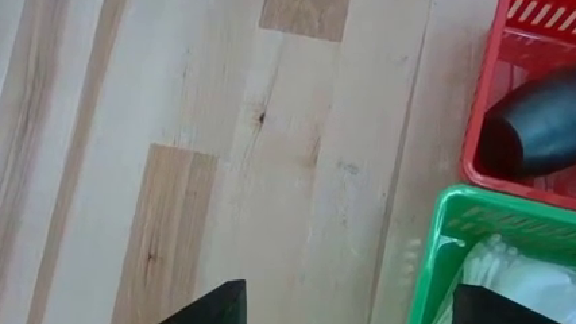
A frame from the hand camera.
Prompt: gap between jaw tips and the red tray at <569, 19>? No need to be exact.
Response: My estimate: 8 in.

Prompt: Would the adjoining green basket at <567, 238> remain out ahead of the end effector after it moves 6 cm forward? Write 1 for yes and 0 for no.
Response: 1

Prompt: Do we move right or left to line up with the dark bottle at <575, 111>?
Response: Pretty sure it's right.

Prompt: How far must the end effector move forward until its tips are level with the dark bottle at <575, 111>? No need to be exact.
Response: Roughly 4 in.

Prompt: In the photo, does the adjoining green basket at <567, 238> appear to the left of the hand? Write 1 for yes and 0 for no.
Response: 0

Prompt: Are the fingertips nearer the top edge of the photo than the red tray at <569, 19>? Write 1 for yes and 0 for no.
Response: 0.

